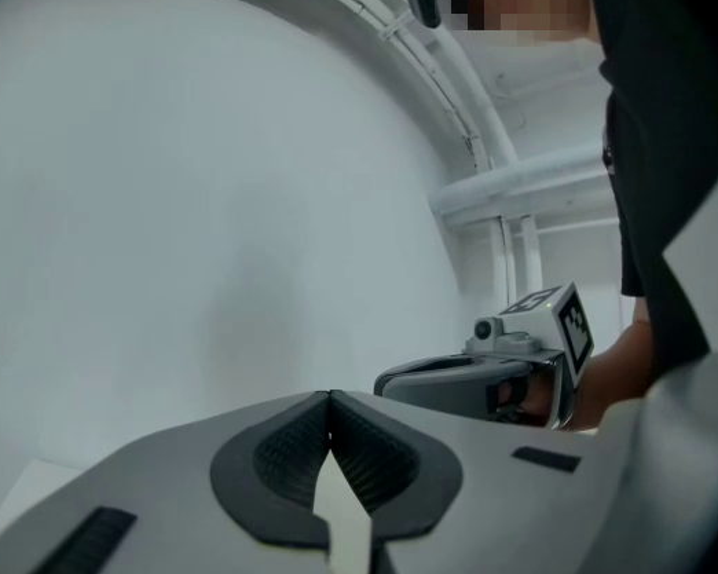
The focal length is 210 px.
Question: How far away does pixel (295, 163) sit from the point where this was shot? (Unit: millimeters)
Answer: roughly 586 mm

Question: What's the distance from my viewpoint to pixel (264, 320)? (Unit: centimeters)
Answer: roughly 48.1 cm

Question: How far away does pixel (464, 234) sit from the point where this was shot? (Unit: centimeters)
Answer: roughly 162.7 cm

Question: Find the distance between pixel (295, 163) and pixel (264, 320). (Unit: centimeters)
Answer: roughly 49.1 cm

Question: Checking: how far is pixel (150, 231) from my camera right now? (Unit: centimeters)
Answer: roughly 30.6 cm

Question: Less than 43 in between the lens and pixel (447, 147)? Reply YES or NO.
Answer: NO

